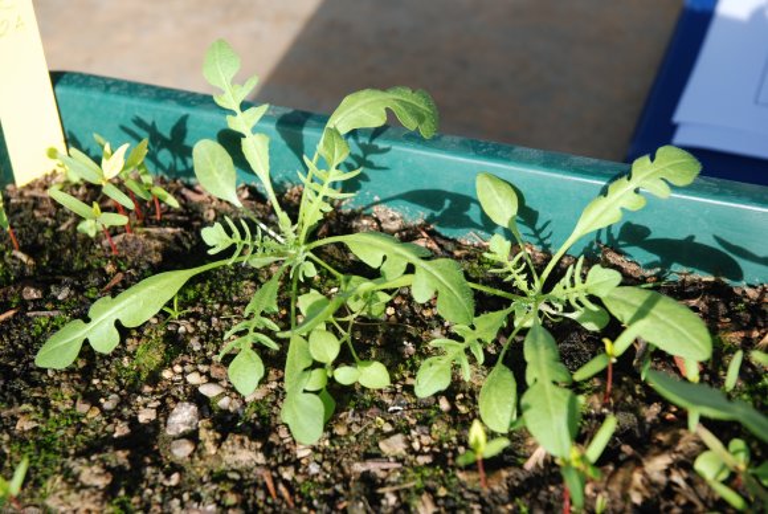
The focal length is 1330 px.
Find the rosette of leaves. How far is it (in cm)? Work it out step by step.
Pixel: (290, 258)
Edge pixels: (64, 366), (429, 100)
Size in pixels = sqrt((429 - 64)**2 + (366 - 100)**2) = 452 px
Actual size ~ 13.5 cm
Depth = focal length * actual size / size in pixels = 1330 * 13.5 / 452 = 39.7 cm
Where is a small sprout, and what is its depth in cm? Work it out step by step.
Pixel: (481, 449)
Edge pixels: (480, 420), (481, 486)
Size in pixels = sqrt((481 - 480)**2 + (486 - 420)**2) = 66 px
Actual size ~ 1.7 cm
Depth = focal length * actual size / size in pixels = 1330 * 1.7 / 66 = 34.3 cm
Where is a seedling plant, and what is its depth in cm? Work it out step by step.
Pixel: (109, 187)
Edge pixels: (49, 188), (178, 202)
Size in pixels = sqrt((178 - 49)**2 + (202 - 188)**2) = 130 px
Actual size ~ 4.1 cm
Depth = focal length * actual size / size in pixels = 1330 * 4.1 / 130 = 41.9 cm
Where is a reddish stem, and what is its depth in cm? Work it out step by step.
Pixel: (608, 383)
Edge pixels: (605, 404), (612, 359)
Size in pixels = sqrt((612 - 605)**2 + (404 - 359)**2) = 46 px
Actual size ~ 1.3 cm
Depth = focal length * actual size / size in pixels = 1330 * 1.3 / 46 = 37.6 cm
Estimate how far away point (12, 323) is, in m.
0.41
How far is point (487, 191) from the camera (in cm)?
40.6
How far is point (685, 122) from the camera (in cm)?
50.6
